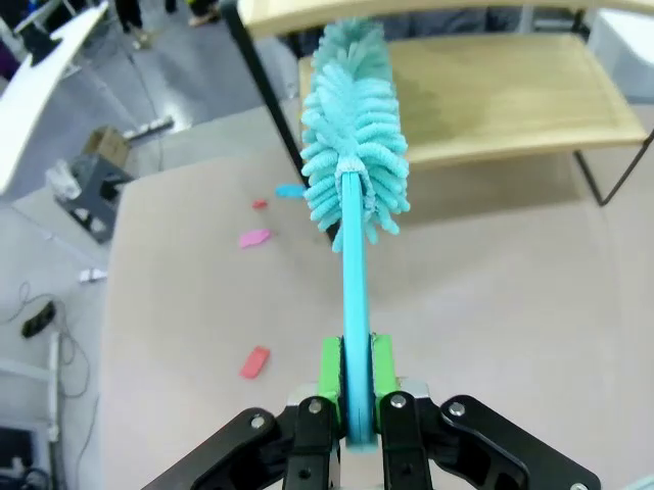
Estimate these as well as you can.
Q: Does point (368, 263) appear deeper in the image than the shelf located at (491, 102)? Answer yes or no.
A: yes
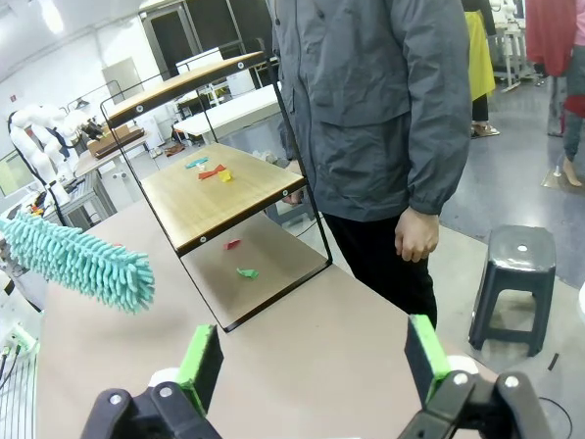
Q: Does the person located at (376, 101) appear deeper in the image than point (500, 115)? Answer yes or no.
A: no
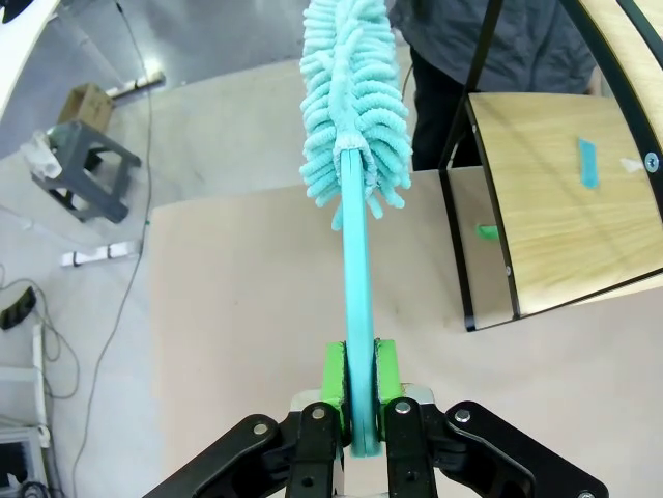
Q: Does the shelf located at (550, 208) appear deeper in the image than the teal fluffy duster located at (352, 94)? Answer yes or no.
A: yes
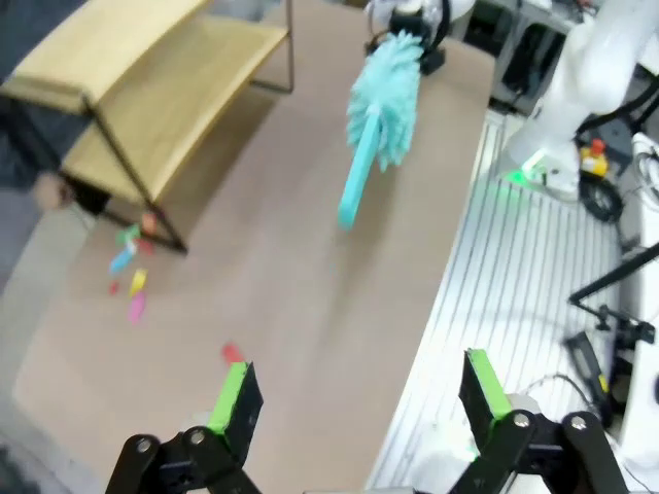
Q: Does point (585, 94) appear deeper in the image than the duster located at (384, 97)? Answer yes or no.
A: yes
